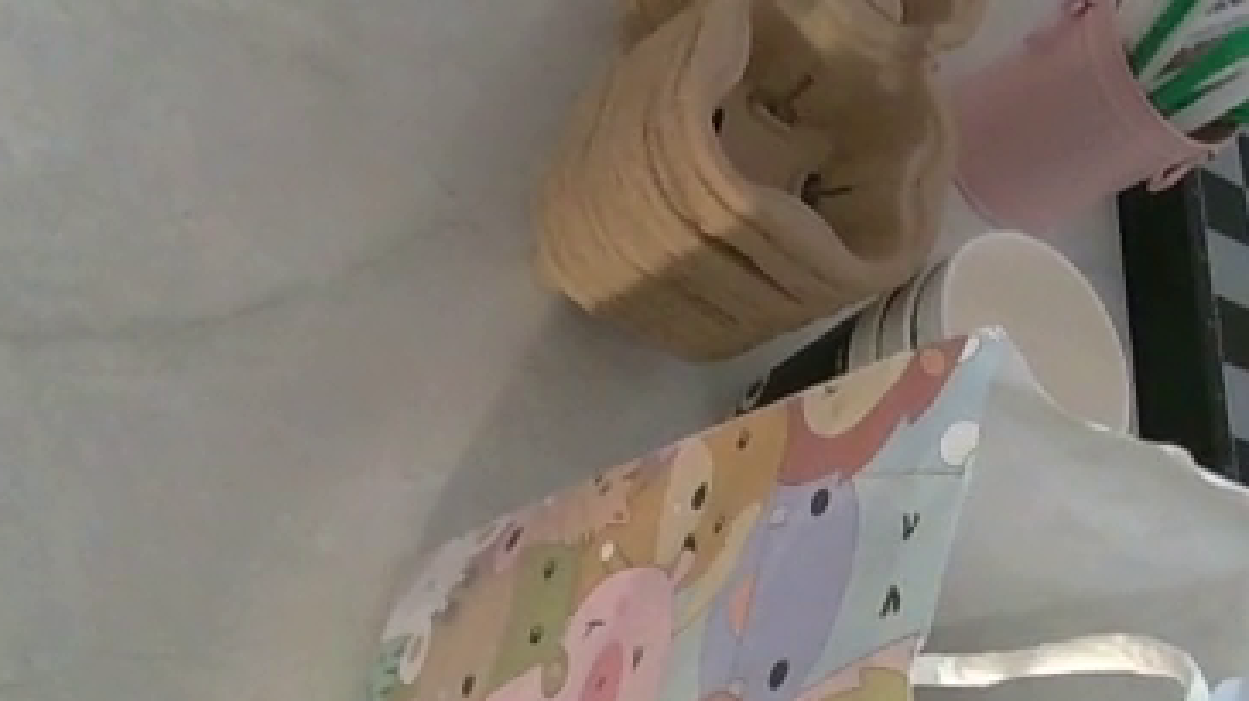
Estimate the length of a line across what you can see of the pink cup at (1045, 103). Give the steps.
True span ≈ 8.5 cm
Opposite edges: (1010, 51), (1107, 196)
Span in pixels = sqrt((1107 - 1010)^2 + (196 - 51)^2) = 174 px
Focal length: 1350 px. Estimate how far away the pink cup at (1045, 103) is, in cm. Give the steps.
Distance from the camera = focal length * true span / span in pixels = 1350 * 8.5 / 174 = 65.9 cm
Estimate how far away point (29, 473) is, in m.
0.408
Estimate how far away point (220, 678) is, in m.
0.415
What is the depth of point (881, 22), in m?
0.475
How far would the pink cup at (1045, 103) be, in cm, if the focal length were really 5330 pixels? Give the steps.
Distance from the camera = focal length * true span / span in pixels = 5330 * 8.5 / 174 = 260.4 cm
